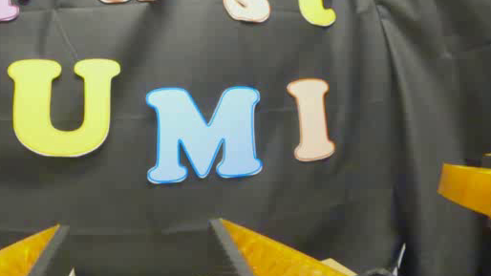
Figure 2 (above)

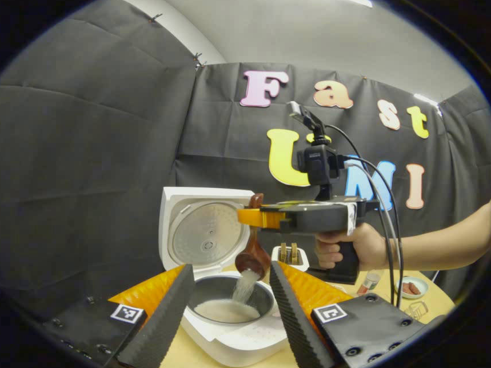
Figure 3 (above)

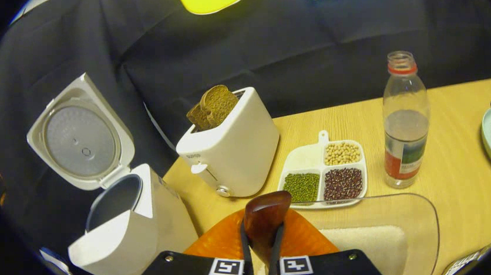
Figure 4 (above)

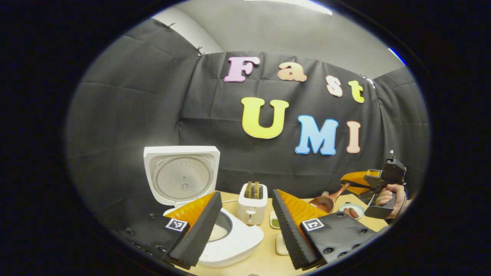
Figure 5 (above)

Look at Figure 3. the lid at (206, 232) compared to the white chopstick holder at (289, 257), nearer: The lid.
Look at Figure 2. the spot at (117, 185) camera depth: 880 mm.
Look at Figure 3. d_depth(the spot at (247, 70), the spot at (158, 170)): 194 mm.
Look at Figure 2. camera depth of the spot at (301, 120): 1099 mm.
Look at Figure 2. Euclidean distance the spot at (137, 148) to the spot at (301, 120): 581 mm.
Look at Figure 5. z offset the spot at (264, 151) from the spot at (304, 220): 863 mm.
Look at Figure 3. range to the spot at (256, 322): 277 mm.
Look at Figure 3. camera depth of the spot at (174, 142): 1005 mm.
